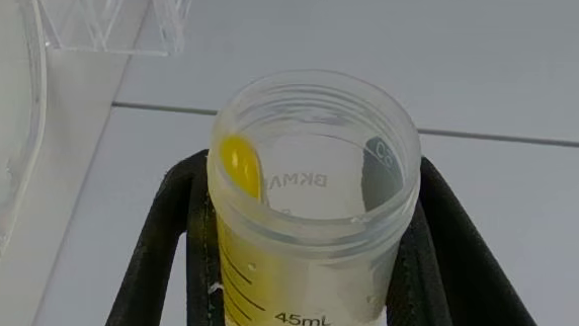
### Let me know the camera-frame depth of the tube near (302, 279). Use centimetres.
around 14.1 cm

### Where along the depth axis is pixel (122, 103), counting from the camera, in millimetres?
around 447 mm

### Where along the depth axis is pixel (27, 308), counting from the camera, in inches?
around 13.9 in

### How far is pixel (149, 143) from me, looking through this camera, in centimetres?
around 42.5 cm

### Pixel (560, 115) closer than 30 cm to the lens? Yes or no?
no

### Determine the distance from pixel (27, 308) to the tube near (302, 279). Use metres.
around 0.263 m

